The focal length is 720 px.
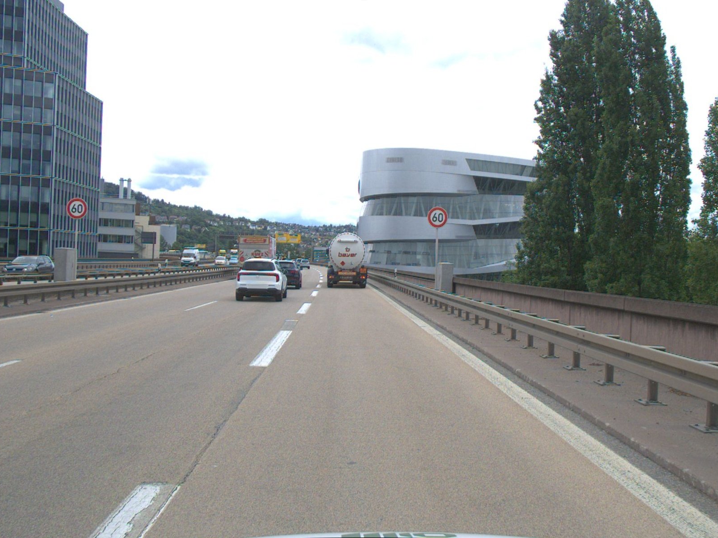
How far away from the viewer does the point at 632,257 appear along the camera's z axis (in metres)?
38.8

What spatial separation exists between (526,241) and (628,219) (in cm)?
1186

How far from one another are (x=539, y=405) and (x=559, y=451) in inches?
85.5

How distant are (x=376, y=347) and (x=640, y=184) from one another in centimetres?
2604

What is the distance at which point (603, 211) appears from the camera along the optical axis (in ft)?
120

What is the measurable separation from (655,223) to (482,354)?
2633 cm

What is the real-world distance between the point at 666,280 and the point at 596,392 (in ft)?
96.4

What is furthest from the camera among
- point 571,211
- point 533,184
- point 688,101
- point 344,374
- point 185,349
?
point 533,184

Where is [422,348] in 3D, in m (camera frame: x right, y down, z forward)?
(1.21, 1.44, 13.82)

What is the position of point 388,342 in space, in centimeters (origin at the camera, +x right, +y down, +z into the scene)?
(59, 143, 1476)

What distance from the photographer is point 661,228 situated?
117 feet

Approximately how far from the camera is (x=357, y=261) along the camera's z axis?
4522 centimetres

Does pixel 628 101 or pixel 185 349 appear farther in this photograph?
pixel 628 101

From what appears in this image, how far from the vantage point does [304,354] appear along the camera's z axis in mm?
12558

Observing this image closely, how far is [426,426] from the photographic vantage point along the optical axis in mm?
7001

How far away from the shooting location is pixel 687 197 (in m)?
36.2

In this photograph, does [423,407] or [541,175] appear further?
[541,175]

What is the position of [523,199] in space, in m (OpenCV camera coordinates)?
(11.10, -4.46, 48.72)

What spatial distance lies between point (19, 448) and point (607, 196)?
36.2 meters

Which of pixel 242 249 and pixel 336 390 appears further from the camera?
pixel 242 249

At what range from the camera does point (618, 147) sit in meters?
36.8

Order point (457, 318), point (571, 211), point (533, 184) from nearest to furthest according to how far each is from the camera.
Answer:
1. point (457, 318)
2. point (571, 211)
3. point (533, 184)

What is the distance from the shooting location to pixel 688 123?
35759 mm
